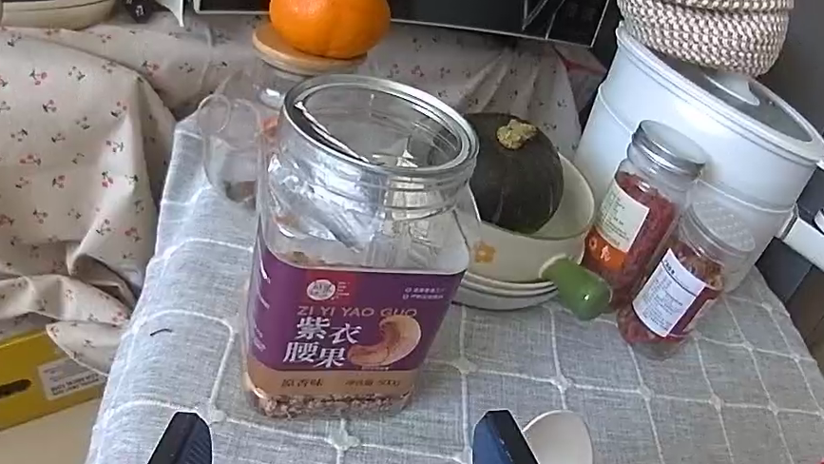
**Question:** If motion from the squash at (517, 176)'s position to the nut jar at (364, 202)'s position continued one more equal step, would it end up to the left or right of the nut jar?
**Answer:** left

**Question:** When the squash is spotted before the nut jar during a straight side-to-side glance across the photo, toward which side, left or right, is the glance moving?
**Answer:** left

